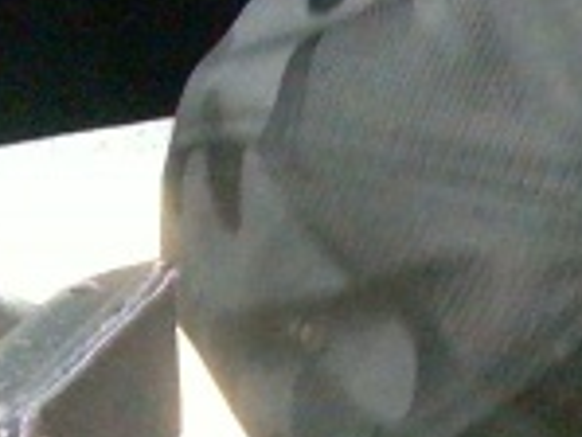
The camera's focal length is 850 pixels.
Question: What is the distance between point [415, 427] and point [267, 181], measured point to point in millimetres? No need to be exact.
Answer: about 54 millimeters

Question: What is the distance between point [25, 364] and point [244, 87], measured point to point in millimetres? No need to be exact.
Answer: about 110 millimeters

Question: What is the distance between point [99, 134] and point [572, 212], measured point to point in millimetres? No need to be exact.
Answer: about 1304 millimeters

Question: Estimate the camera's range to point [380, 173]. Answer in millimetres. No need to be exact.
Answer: about 149 millimeters

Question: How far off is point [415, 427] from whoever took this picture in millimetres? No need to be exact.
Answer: about 152 millimeters

